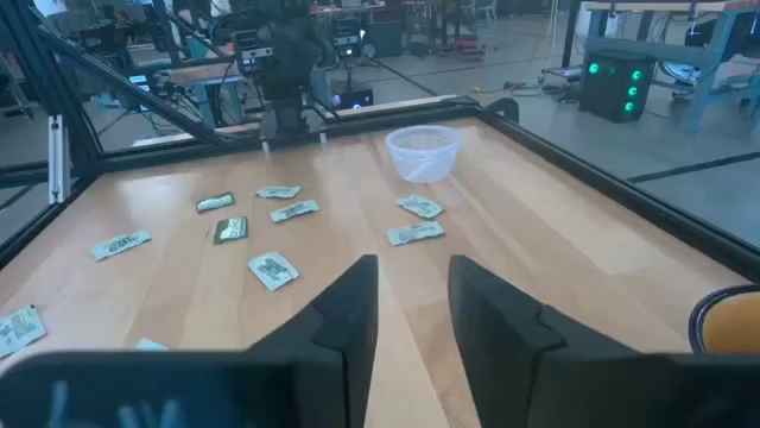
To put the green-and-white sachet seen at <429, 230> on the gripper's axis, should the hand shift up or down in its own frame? down
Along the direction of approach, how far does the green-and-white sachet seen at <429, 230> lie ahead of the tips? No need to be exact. 12 in
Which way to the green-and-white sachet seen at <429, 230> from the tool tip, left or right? right
